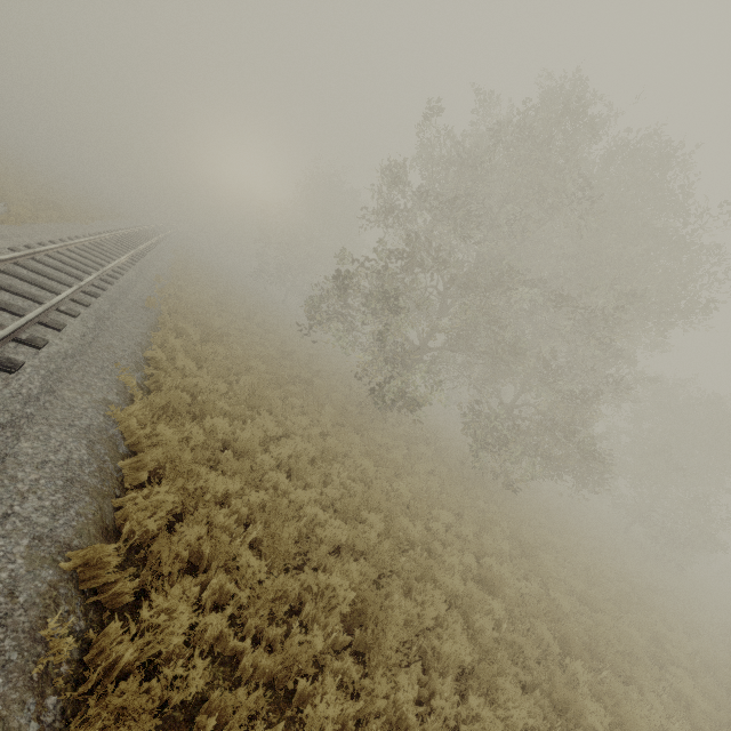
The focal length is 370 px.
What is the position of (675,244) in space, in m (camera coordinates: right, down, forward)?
(13.48, -5.24, 15.89)

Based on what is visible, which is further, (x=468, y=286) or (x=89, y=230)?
(x=89, y=230)

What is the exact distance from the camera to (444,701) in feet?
15.9

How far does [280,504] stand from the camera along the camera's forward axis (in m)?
6.68

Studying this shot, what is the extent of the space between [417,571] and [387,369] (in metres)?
10.0

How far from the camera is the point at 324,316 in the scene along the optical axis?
19.4 metres

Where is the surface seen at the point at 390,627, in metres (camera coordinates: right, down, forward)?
(0.37, 3.93, 5.48)

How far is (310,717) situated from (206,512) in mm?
2882

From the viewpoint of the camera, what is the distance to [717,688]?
1016 centimetres

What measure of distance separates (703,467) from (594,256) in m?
20.4

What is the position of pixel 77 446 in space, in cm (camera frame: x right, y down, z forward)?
(-414, 115, 524)

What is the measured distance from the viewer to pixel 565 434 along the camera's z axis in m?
15.8

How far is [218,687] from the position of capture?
12.9 feet

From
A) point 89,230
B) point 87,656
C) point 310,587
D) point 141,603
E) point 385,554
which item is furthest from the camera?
point 89,230

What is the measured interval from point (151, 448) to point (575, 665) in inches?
345

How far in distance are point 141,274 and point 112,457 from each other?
14.9m

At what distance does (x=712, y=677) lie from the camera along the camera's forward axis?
10.6 m

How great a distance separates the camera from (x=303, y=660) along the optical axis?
4207 millimetres

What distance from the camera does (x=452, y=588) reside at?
7.29 metres

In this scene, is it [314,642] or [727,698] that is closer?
[314,642]

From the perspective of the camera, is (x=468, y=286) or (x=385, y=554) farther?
(x=468, y=286)

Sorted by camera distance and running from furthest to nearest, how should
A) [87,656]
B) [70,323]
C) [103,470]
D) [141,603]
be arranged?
[70,323] > [103,470] > [141,603] > [87,656]
